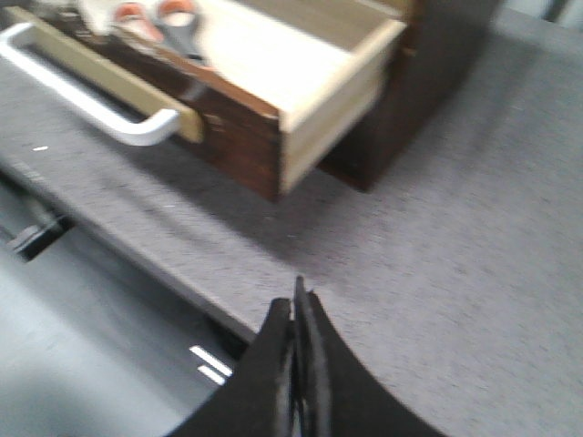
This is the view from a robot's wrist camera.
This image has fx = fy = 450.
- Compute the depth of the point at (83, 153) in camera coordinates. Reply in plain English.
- In camera coordinates, the point at (83, 153) has a depth of 468 millimetres.
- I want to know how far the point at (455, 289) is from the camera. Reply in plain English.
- Along the camera's viewing axis, the point at (455, 289) is 385 millimetres out.
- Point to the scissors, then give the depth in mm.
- (168, 31), 373 millimetres
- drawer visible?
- yes
